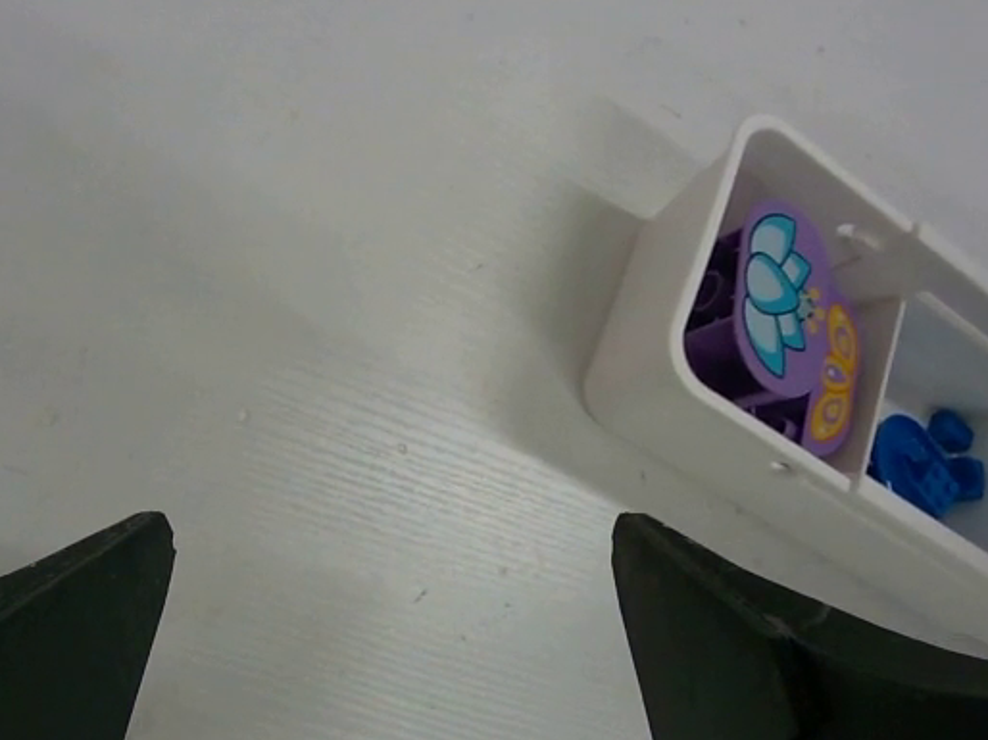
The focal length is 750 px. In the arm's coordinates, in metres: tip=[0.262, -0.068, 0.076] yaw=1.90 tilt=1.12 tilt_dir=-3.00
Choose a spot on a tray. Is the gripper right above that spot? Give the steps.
Tray: at (650, 345)
Where the gripper would land: (321, 549)
Offset right in the image ≈ 0.080 m
Offset up in the image ≈ 0.055 m
Image right, in the arm's axes = (cos(yaw), sin(yaw)) = (cos(1.90), sin(1.90)) = (-0.323, 0.946)
Image up, in the arm's axes = (-sin(yaw), cos(yaw)) = (-0.946, -0.323)
Move = offset right * image right + offset up * image up = 0.080 * (-0.323, 0.946) + 0.055 * (-0.946, -0.323) = (-0.078, 0.058) m
Goal = tip + move = (0.262, -0.068) + (-0.078, 0.058) = (0.184, -0.010) m
Distance to move = sqrt((-0.078)^2 + 0.058^2) = 0.097 m
Lined up (within 0.02 m)? 0.097 >= 0.02, so no
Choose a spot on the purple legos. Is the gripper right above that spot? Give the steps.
Purple legos: at (783, 329)
Where the gripper would land: (321, 549)
Offset right in the image ≈ 0.122 m
Offset up in the image ≈ 0.062 m
Image right, in the arm's axes = (cos(yaw), sin(yaw)) = (cos(1.90), sin(1.90)) = (-0.323, 0.946)
Image up, in the arm's axes = (-sin(yaw), cos(yaw)) = (-0.946, -0.323)
Move = offset right * image right + offset up * image up = 0.122 * (-0.323, 0.946) + 0.062 * (-0.946, -0.323) = (-0.098, 0.095) m
Goal = tip + move = (0.262, -0.068) + (-0.098, 0.095) = (0.164, 0.027) m
Distance to move = sqrt((-0.098)^2 + 0.095^2) = 0.136 m
Lined up (within 0.02 m)? 0.136 >= 0.02, so no
